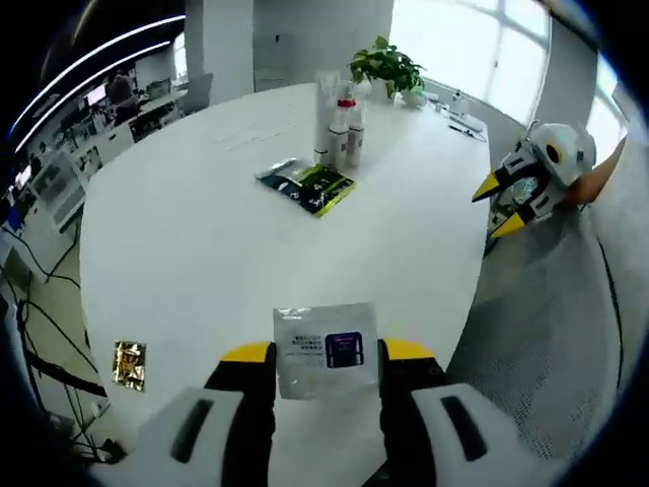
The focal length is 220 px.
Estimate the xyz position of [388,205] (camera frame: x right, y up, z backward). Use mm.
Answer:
(101, 64, -344)

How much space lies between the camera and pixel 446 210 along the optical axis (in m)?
0.355

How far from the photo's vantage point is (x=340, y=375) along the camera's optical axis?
0.104 m

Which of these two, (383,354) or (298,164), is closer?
(383,354)

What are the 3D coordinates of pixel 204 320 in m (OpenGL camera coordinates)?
(-0.140, -0.086, -0.201)

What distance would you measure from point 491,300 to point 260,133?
63.2 centimetres

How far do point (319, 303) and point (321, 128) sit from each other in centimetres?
28.5

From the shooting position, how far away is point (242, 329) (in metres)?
0.202

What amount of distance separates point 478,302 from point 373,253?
0.598 feet

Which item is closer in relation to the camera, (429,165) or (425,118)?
(429,165)

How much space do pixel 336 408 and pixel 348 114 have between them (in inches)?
16.59

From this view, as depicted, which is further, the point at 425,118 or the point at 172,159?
the point at 425,118

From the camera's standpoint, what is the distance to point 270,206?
1.054ft

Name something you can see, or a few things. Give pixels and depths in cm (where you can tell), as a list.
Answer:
- white table [203, 253]: 25.7 cm
- little gold foil packet [128, 363]
- potted plant [387, 68]: 72.3 cm
- skincare bottles [337, 120]: 31.9 cm
- small clear sachet [326, 348]

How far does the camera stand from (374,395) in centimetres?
16.9

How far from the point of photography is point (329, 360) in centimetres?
10.8

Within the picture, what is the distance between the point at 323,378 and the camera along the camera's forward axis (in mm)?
104

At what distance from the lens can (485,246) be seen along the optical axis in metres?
0.312
